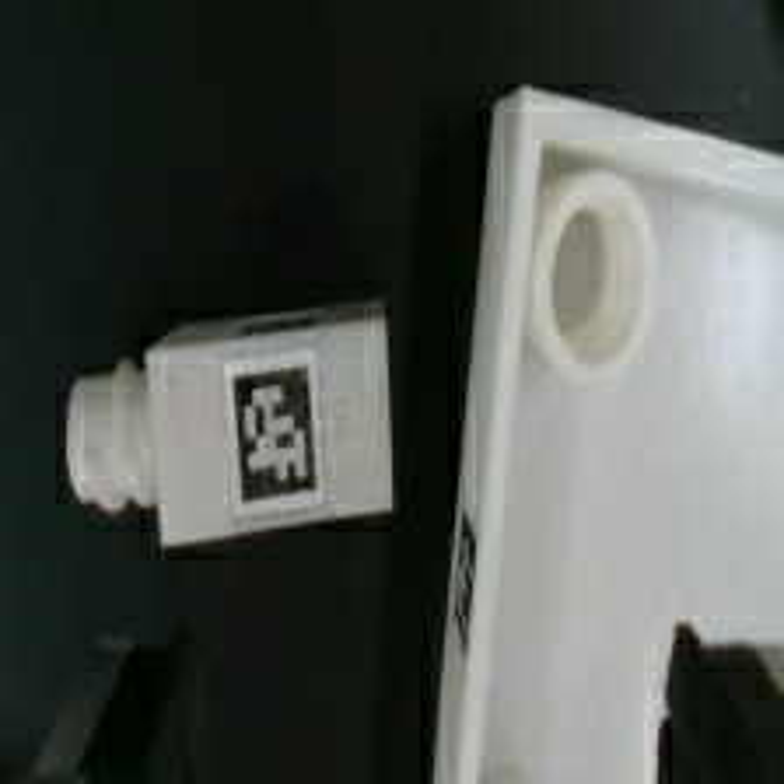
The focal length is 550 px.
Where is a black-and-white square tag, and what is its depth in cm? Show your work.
Pixel: (274, 414)
Edges: (227, 436), (318, 431)
Span in pixels = √((318 - 227)² + (436 - 431)²) = 91 px
Physical span ≈ 2.4 cm
Depth = focal length × physical span / span in pixels = 550 × 2.4 / 91 = 14.5 cm
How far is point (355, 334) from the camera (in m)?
0.146
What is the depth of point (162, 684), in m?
0.074
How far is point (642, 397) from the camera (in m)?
0.181
